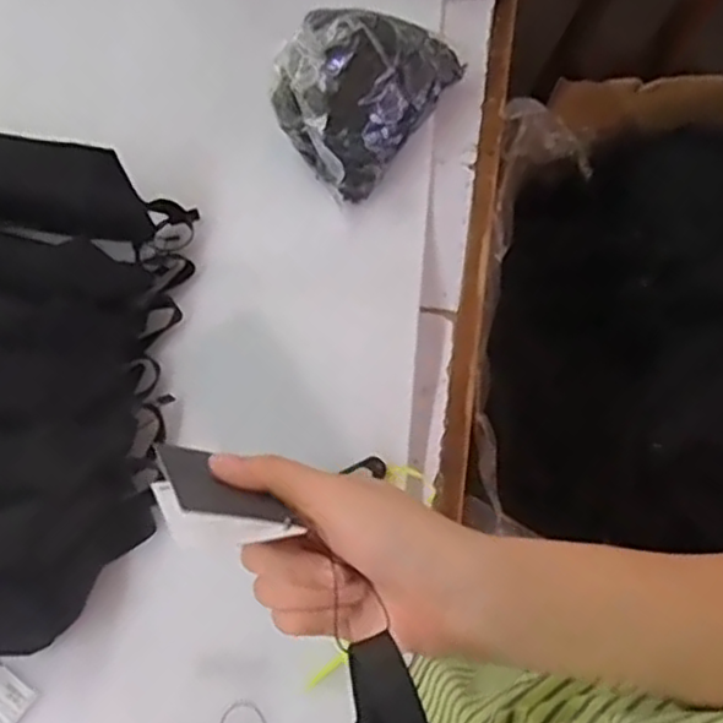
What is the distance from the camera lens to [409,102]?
63.6cm

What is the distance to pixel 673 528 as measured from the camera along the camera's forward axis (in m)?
0.866

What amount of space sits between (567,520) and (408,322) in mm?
365

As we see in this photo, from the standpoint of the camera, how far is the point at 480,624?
0.318 meters

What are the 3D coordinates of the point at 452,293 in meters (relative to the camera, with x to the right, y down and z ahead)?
(0.070, -0.052, 0.632)

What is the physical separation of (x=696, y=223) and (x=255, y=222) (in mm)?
513

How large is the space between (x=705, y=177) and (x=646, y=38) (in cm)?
106.8

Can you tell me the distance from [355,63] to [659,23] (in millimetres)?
1411

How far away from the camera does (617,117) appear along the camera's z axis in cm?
97.4

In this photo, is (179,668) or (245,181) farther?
(245,181)

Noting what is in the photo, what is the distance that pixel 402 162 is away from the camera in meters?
0.646

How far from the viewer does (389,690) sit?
0.286m

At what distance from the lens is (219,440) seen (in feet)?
1.831

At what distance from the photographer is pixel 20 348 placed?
509 millimetres

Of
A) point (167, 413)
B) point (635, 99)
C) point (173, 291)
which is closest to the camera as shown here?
point (167, 413)

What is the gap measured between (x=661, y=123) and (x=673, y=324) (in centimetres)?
25.7

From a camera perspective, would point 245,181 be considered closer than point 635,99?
Yes

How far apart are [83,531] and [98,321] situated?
0.141 metres

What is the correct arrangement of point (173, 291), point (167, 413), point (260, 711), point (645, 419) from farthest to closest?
point (645, 419) > point (173, 291) > point (167, 413) > point (260, 711)

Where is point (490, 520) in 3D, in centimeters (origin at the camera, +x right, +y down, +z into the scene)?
(11.7, 14.3, 73.4)

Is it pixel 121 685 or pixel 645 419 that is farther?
pixel 645 419

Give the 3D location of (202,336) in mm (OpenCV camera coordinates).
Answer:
(-116, -18, 601)

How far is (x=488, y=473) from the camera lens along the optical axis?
75.3 centimetres
